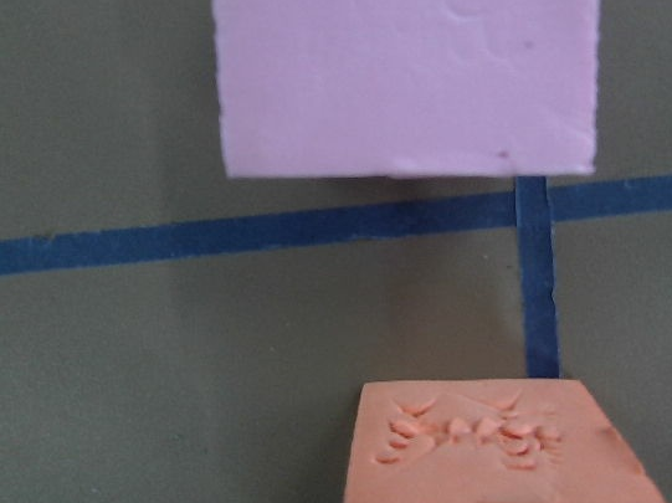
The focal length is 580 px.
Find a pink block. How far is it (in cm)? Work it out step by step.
Pixel: (406, 47)
Edges: (217, 47), (595, 47)
Size in the image = 595 - 217 = 378 px
Physical size ~ 6.1 cm
Distance from the camera = focal length * physical size / size in the image = 580 * 6.1 / 378 = 9.4 cm
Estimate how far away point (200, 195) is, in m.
0.156
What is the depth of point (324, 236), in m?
0.158
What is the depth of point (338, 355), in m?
0.164
